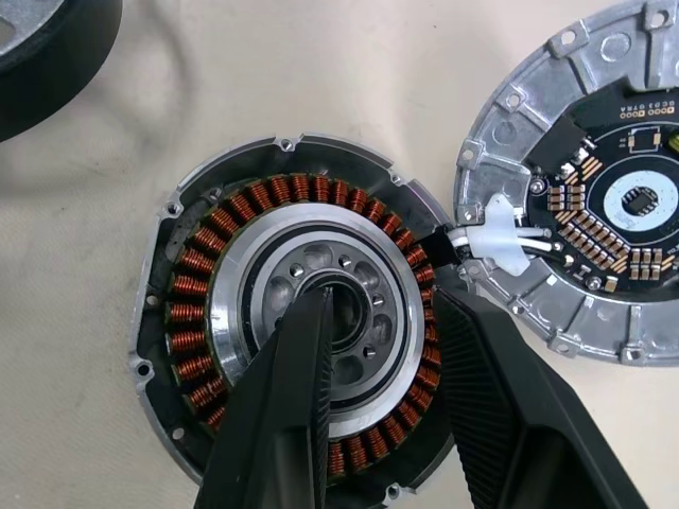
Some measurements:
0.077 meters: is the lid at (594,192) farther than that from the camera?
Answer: yes
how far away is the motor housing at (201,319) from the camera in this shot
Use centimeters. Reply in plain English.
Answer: From the lens, the motor housing at (201,319) is about 8.9 centimeters away.
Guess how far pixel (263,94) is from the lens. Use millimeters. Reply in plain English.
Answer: Pixel (263,94) has a depth from the camera of 134 millimeters.
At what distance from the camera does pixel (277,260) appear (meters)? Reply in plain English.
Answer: The range from the camera to pixel (277,260) is 0.098 meters.
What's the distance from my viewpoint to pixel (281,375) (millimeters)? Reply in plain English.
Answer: The camera is separated from pixel (281,375) by 66 millimeters.
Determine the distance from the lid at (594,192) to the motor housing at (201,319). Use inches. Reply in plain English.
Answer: The distance from the lid at (594,192) to the motor housing at (201,319) is 3.9 inches.
